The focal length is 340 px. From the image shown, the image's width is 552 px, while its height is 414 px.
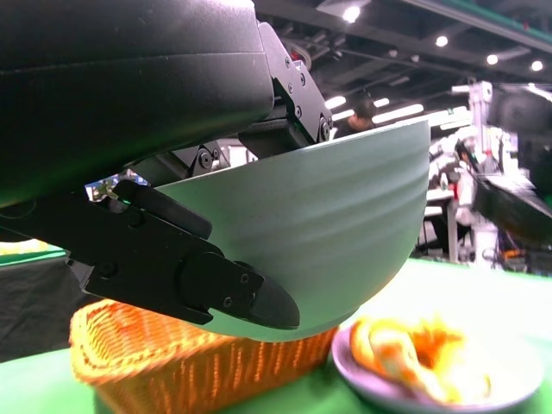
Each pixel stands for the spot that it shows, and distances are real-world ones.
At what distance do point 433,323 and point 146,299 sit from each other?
0.28m

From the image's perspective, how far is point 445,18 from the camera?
4.36m

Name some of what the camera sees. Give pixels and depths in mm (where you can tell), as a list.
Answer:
- bowl (319, 242)
- plate (509, 390): 275 mm
- basket (173, 363): 270 mm

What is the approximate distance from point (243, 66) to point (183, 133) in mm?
28

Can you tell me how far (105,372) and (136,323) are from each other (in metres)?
0.20

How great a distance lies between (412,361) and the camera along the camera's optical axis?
278mm

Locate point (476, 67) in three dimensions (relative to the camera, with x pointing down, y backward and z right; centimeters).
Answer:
(-231.1, -553.4, 320.6)

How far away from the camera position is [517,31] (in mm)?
4626

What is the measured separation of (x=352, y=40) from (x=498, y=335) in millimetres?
4859

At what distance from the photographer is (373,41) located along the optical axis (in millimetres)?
4635

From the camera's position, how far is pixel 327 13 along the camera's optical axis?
12.912ft

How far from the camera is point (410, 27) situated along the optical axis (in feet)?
14.54

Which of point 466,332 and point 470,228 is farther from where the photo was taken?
point 470,228

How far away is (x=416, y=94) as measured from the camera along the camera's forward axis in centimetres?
596.5

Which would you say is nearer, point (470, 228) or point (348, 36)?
point (470, 228)

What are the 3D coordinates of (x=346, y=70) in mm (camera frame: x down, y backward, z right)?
(-2124, -5229, 990)

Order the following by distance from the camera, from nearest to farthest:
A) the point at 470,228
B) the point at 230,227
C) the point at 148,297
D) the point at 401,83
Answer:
the point at 148,297
the point at 230,227
the point at 470,228
the point at 401,83

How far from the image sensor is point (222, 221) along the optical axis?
5.81 inches
